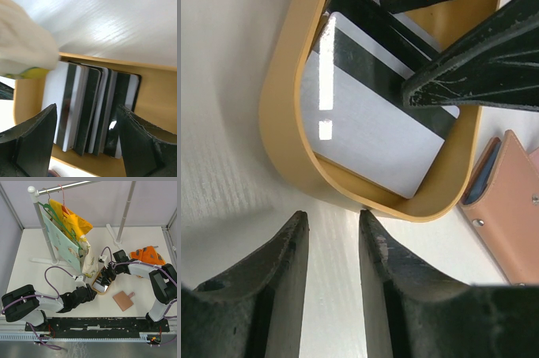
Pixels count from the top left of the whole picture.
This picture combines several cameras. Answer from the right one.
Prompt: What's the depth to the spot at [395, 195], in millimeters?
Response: about 171mm

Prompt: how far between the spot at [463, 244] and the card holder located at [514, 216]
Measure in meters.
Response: about 0.042m

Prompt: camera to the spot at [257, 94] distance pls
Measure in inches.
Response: about 6.0in

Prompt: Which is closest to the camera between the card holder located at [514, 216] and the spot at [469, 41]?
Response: the spot at [469, 41]

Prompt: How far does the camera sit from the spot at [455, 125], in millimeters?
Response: about 183mm

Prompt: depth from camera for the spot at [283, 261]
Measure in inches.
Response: about 3.5in

